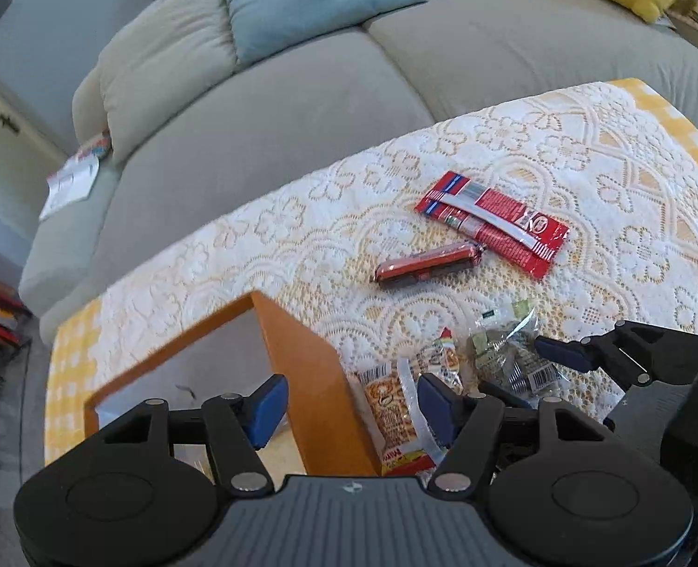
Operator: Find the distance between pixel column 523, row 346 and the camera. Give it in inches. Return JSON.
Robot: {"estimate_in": 8.6}
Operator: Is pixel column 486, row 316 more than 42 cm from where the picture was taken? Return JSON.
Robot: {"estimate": false}
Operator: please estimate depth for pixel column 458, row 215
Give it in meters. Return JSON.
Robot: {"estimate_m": 0.302}
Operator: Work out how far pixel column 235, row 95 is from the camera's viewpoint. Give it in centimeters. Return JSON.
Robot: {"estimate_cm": 60.5}
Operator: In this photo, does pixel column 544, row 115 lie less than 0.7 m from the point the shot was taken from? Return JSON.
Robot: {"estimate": true}
